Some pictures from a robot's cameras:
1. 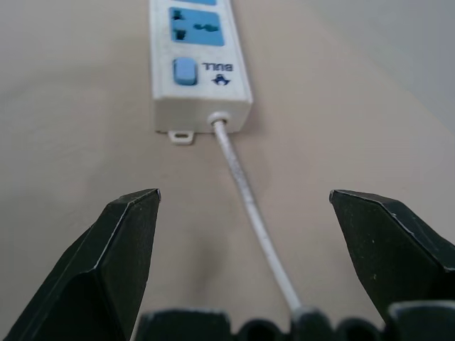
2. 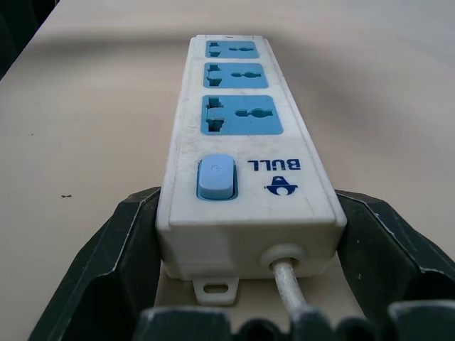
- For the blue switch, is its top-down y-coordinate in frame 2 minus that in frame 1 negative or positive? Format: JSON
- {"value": "positive"}
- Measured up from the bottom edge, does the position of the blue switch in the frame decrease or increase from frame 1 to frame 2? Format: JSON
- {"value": "decrease"}
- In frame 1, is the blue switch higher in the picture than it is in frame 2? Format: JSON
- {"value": "yes"}
